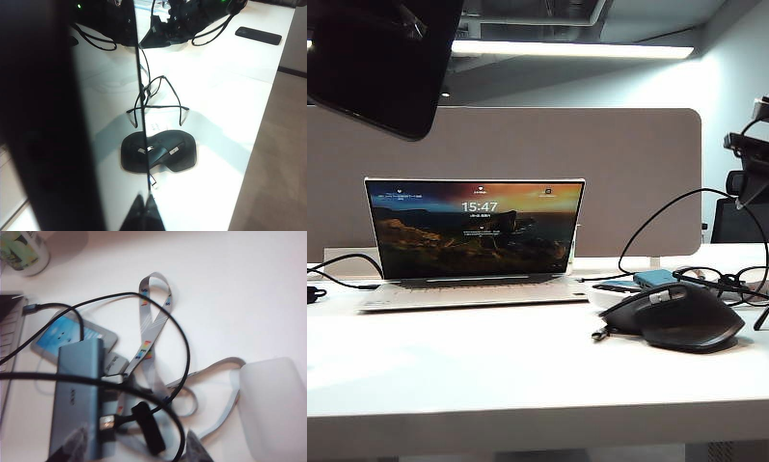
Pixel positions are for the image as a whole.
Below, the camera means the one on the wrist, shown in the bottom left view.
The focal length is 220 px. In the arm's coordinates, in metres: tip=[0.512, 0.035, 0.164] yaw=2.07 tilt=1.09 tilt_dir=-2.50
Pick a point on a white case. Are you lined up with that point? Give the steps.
White case: at (273, 409)
Spot straight below the gripper: (180, 452)
Gap right in the picture ≈ 0.078 m
Gap up in the picture ≈ 0.029 m
Picture right, in the arm's axes = (cos(yaw), sin(yaw)) = (cos(2.07), sin(2.07)) = (-0.479, 0.878)
Picture up, in the arm's axes = (-sin(yaw), cos(yaw)) = (-0.878, -0.479)
Move = gap right × picture right + gap up × picture up = 0.078 × (-0.479, 0.878) + 0.029 × (-0.878, -0.479) = (-0.063, 0.055) m
Goal = tip + move = (0.512, 0.035) + (-0.063, 0.055) = (0.449, 0.090) m
Length of the move = √((-0.063)² + 0.055²) = 0.084 m
Lined up (within 0.02 m)? 0.084 ≥ 0.02, so no
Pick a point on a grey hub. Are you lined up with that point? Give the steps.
Grey hub: at (76, 394)
Spot straight below the gripper: (180, 452)
Gap right in the picture ≈ -0.102 m
Gap up in the picture ≈ 0.051 m
Picture right, in the arm's axes = (cos(yaw), sin(yaw)) = (cos(2.07), sin(2.07)) = (-0.479, 0.878)
Picture up, in the arm's axes = (-sin(yaw), cos(yaw)) = (-0.878, -0.479)
Move = gap right × picture right + gap up × picture up = -0.102 × (-0.479, 0.878) + 0.051 × (-0.878, -0.479) = (0.004, -0.114) m
Goal = tip + move = (0.512, 0.035) + (0.004, -0.114) = (0.516, -0.079) m
Length of the move = √(0.004² + (-0.114)²) = 0.114 m
Lined up (within 0.02 m)? 0.114 ≥ 0.02, so no
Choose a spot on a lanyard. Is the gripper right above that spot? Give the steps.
Lanyard: at (153, 329)
Spot straight below the gripper: (180, 452)
Gap right in the picture ≈ -0.029 m
Gap up in the picture ≈ 0.132 m
Picture right, in the arm's axes = (cos(yaw), sin(yaw)) = (cos(2.07), sin(2.07)) = (-0.479, 0.878)
Picture up, in the arm's axes = (-sin(yaw), cos(yaw)) = (-0.878, -0.479)
Move = gap right × picture right + gap up × picture up = -0.029 × (-0.479, 0.878) + 0.132 × (-0.878, -0.479) = (-0.102, -0.089) m
Goal = tip + move = (0.512, 0.035) + (-0.102, -0.089) = (0.410, -0.054) m
Length of the move = √((-0.102)² + (-0.089)²) = 0.135 m
Lined up (within 0.02 m)? 0.135 ≥ 0.02, so no
